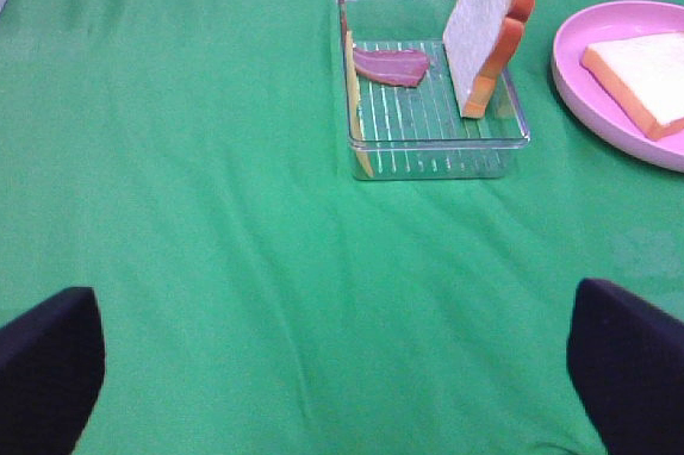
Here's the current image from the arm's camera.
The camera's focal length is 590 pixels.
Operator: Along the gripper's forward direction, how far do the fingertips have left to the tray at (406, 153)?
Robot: ~12.1 inches
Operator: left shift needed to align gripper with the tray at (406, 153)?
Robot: no
